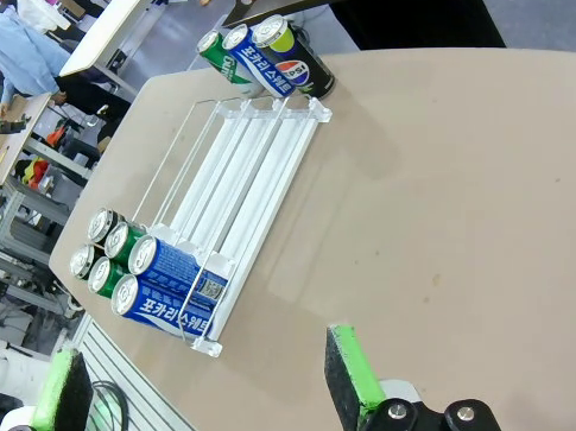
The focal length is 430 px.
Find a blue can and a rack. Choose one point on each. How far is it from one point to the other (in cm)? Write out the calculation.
Blue can: pixel (157, 261), depth ≈ 49.7 cm
Rack: pixel (217, 210), depth ≈ 67.0 cm
Gap in the image plane ≈ 9.2 cm
Depth gap = 67.0 - 49.7 = 17.3 cm
Straight-line distance = √(gap in the image plane² + depth gap²) = √(9.2² + 17.3²) = 19.6 cm
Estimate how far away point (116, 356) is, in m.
0.951
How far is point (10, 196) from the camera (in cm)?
244.9
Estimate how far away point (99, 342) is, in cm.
103.0
